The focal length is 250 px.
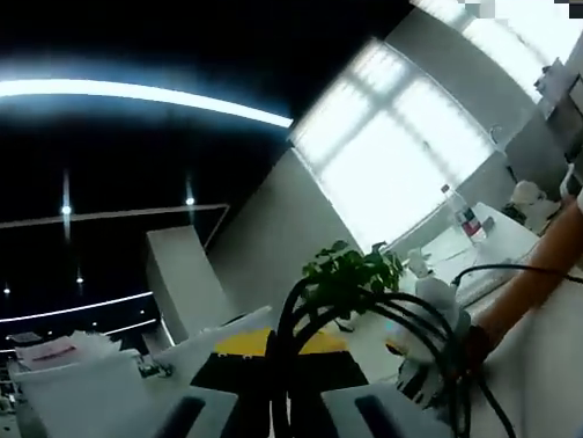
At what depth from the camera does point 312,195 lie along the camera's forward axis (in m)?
2.940

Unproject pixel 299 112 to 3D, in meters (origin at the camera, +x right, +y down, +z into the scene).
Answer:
(0.106, -1.362, 2.943)

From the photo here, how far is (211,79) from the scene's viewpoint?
197.7cm

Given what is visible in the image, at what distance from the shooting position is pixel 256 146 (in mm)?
3083

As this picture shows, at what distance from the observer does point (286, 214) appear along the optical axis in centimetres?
324.5

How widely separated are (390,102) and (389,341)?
2556 millimetres

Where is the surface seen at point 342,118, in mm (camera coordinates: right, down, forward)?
(593, -1126, 2560)

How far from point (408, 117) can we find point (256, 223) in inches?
100.61

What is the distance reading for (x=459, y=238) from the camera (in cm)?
95.6

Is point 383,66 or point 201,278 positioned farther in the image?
point 201,278

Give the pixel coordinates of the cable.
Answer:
(413, 331)

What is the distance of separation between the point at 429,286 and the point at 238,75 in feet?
8.272

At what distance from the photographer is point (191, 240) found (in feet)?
10.732

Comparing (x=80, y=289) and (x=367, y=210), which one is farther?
(x=80, y=289)

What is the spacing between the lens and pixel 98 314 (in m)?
3.808

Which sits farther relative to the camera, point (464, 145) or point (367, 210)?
point (367, 210)

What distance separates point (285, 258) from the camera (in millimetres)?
3346

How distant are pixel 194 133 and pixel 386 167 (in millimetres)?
2083
